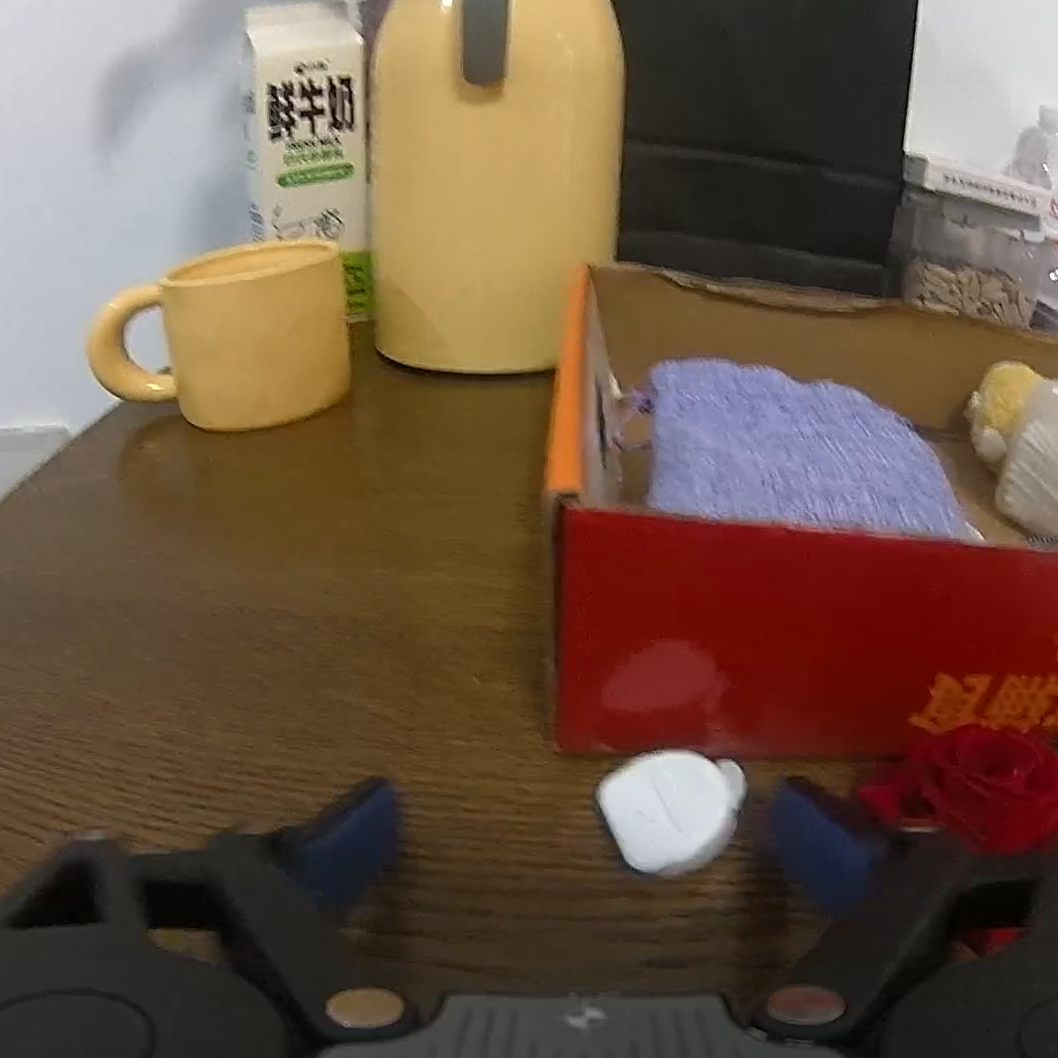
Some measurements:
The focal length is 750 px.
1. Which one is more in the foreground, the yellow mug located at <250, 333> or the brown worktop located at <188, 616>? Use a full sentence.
The yellow mug located at <250, 333> and the brown worktop located at <188, 616> differ in depth, and the closer of them is the brown worktop.
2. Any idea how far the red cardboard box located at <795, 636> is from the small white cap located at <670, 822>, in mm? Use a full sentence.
The distance of the red cardboard box located at <795, 636> from the small white cap located at <670, 822> is about 47 mm.
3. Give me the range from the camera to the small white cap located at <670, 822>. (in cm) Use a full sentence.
The estimated depth of the small white cap located at <670, 822> from the camera is 15.2 cm.
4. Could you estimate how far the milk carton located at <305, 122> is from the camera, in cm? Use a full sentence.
The estimated depth of the milk carton located at <305, 122> from the camera is 37.6 cm.
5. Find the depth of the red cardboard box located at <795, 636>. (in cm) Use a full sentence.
The distance between the lens and the red cardboard box located at <795, 636> is 15.2 cm.
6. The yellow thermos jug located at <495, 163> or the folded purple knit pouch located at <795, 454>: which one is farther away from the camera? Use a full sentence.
Between the folded purple knit pouch located at <795, 454> and the yellow thermos jug located at <495, 163>, the one that lies farther from the camera is the yellow thermos jug.
